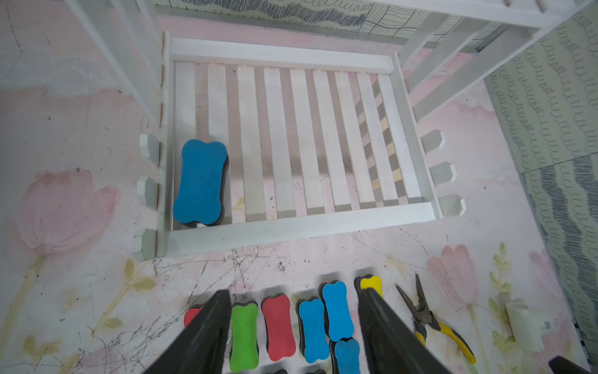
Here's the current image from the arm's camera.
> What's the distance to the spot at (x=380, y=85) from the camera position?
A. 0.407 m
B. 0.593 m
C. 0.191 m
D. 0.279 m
D. 0.279 m
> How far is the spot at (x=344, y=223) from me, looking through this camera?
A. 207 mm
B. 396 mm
A. 207 mm
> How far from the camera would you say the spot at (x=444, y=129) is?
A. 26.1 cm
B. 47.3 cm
B. 47.3 cm
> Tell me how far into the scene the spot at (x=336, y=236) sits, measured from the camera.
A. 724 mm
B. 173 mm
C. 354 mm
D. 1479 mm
C. 354 mm
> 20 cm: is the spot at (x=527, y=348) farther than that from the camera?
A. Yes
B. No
A. Yes
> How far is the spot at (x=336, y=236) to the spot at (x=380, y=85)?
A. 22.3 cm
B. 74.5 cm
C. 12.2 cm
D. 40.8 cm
A. 22.3 cm
